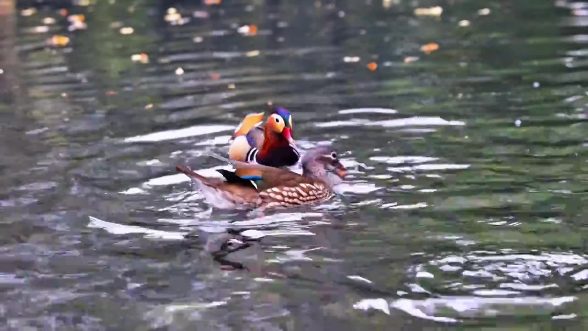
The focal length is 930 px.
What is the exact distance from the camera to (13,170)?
8727 millimetres

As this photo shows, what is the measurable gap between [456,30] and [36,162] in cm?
1037

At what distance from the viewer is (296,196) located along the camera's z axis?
7691 mm

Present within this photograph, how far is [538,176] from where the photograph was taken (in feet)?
26.2

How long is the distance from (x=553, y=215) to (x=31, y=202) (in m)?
4.22

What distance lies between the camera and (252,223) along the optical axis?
7.24 metres

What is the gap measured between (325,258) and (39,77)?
30.4ft

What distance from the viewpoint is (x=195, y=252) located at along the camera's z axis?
652 cm

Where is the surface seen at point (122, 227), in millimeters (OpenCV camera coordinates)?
(-1312, 473, 7094)

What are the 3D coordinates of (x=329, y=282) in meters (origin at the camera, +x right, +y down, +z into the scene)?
(0.22, 0.74, 5.84)

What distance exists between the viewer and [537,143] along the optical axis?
29.7ft

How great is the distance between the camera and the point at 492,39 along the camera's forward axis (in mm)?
15906

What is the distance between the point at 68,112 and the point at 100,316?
6476 millimetres

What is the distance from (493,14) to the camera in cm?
1956

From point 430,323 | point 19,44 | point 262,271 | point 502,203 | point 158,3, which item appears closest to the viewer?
point 430,323

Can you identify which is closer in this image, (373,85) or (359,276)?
(359,276)

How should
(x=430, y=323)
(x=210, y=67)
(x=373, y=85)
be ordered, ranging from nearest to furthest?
(x=430, y=323) → (x=373, y=85) → (x=210, y=67)

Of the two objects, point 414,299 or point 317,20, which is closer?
point 414,299

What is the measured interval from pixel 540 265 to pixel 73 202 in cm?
389

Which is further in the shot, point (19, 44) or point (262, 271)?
point (19, 44)

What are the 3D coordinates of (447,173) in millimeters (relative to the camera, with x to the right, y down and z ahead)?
(1363, 72, 8250)

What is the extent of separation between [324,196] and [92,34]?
13041 millimetres

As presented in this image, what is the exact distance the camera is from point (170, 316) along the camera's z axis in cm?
542
